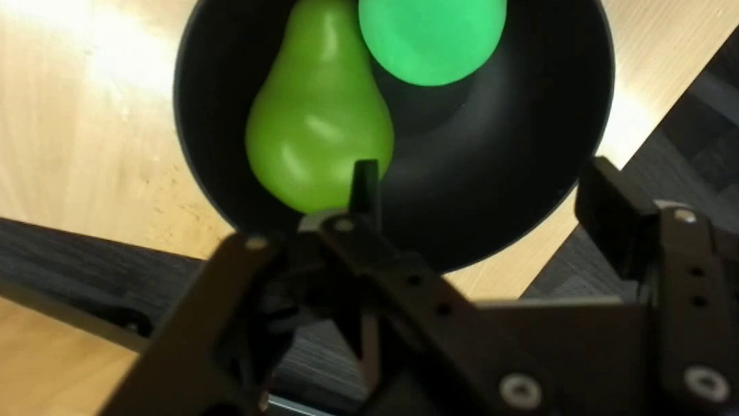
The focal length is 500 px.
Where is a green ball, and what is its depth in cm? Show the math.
Position in the image: (433, 1)
Edge pixels: (358, 7), (506, 7)
Apparent size = 506 − 358 = 148 px
Real size ≈ 5.5 cm
Depth = focal length × real size ÷ apparent size = 500 × 5.5 ÷ 148 = 18.6 cm
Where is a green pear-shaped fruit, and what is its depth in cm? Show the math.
Position in the image: (318, 120)
Edge pixels: (247, 123), (375, 85)
Apparent size = √((375 − 247)² + (123 − 85)²) = 134 px
Real size ≈ 5.5 cm
Depth = focal length × real size ÷ apparent size = 500 × 5.5 ÷ 134 = 20.5 cm
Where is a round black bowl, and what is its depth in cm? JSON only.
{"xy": [497, 131], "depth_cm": 26.0}
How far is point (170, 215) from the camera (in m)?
0.28
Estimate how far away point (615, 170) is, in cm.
14.5
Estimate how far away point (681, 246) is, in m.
0.10
